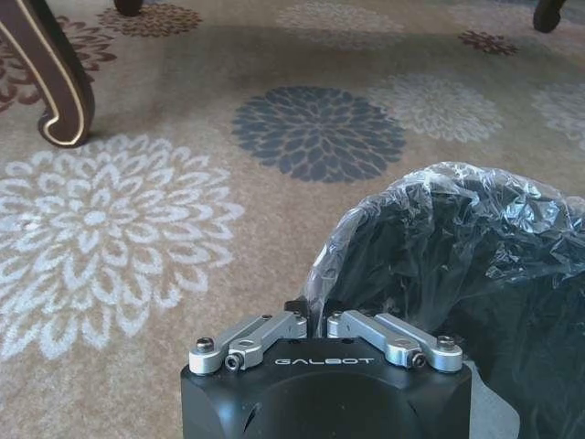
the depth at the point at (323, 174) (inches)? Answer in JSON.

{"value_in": 27.0}

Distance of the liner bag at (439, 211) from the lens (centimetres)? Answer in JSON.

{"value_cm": 22.3}

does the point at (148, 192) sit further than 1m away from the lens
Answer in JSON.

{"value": false}

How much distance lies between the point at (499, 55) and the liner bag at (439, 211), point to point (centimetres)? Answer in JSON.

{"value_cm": 126.1}

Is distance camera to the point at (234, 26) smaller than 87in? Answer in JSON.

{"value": true}

